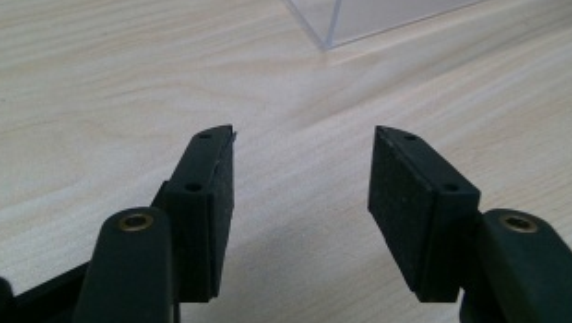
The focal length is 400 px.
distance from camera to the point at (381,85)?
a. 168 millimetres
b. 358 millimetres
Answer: a.
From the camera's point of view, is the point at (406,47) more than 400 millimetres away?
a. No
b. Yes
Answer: a.
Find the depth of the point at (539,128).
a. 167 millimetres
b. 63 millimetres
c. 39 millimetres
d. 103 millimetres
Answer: a.
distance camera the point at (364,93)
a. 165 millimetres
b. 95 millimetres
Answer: a.
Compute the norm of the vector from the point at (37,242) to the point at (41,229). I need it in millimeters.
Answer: 4 millimetres.
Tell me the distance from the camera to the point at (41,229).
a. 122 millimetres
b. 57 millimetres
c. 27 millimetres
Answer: a.
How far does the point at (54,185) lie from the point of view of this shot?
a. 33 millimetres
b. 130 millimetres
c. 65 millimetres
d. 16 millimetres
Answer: b.
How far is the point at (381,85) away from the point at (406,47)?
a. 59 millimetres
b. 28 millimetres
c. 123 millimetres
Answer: b.
